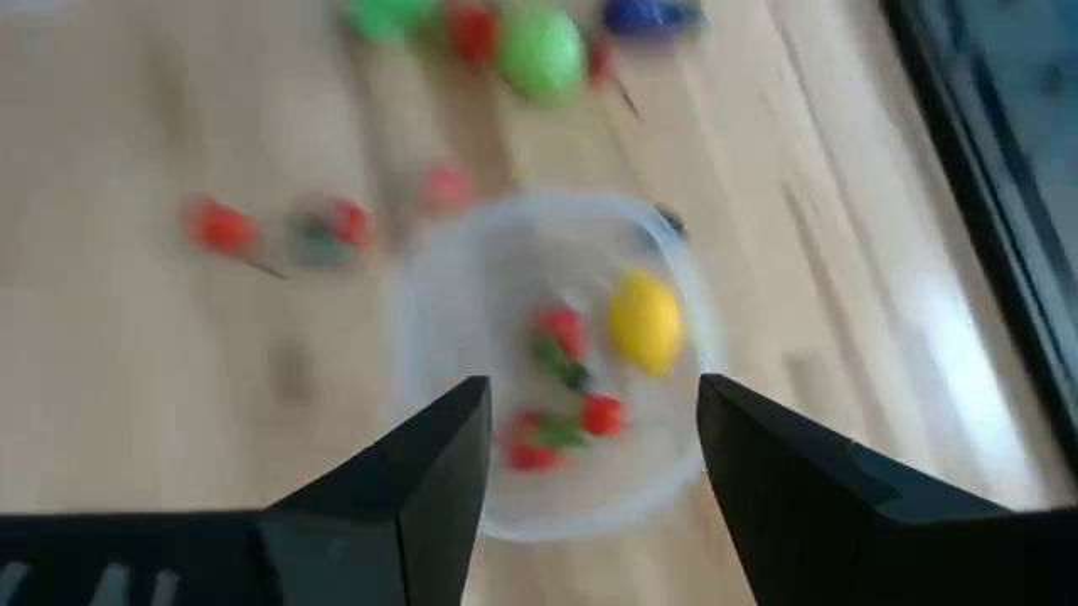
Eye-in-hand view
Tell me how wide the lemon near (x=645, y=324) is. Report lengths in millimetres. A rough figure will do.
43 mm.
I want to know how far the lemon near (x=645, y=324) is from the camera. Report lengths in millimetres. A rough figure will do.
292 mm.
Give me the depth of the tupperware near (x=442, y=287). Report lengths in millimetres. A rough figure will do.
318 mm.
